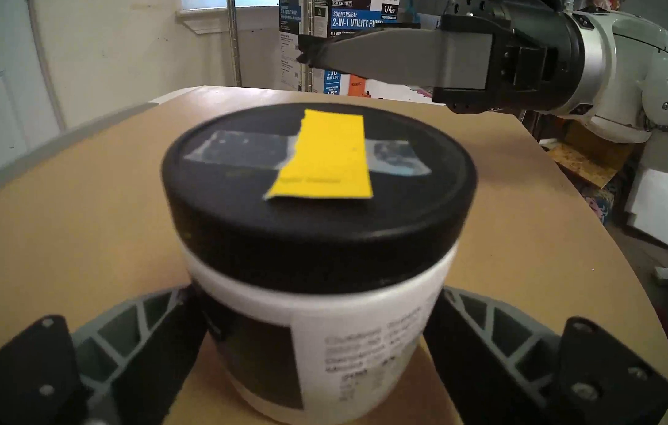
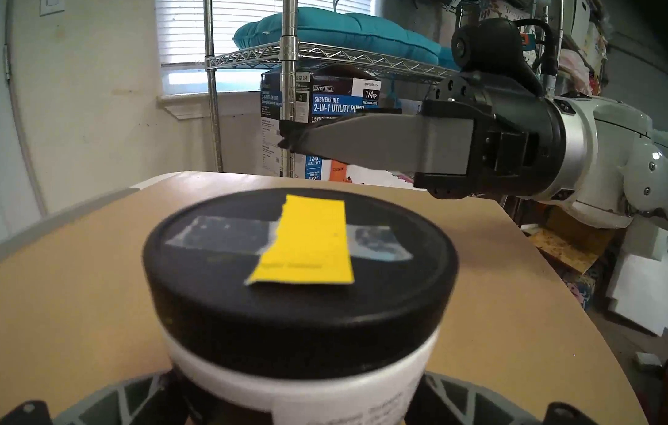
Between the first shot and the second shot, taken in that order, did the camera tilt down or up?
up
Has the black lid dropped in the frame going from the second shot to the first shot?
no
